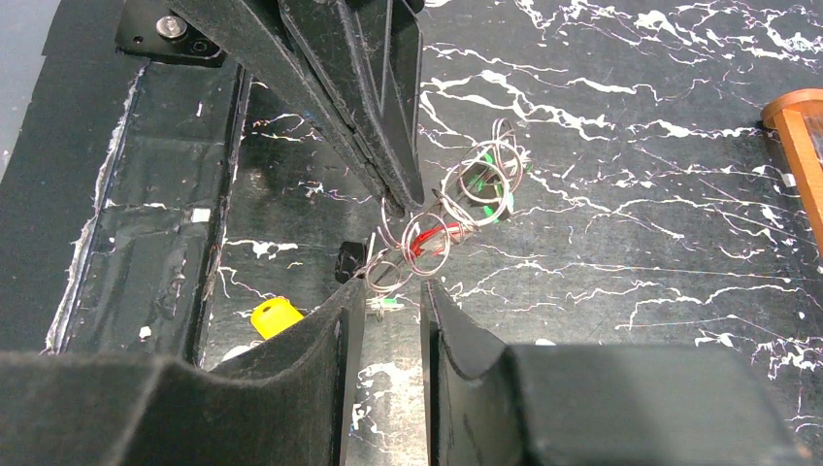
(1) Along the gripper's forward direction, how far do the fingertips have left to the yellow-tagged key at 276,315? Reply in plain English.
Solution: Around 36 millimeters to go.
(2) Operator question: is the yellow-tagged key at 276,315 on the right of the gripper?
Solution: No
